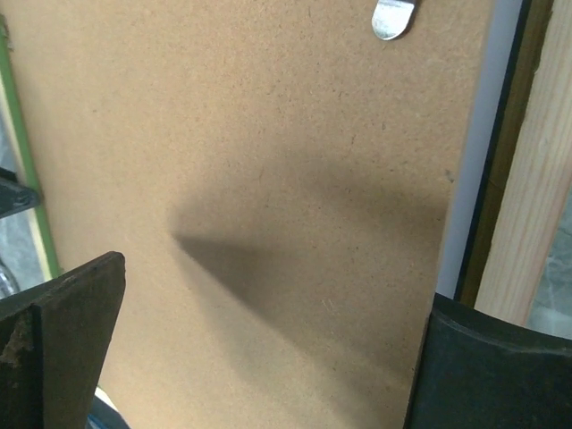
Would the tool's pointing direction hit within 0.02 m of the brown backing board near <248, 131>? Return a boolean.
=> false
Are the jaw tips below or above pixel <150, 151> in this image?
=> below
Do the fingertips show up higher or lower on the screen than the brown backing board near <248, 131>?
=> lower
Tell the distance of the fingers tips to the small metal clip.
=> 0.094 m
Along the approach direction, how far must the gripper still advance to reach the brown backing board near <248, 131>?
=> 0.032 m
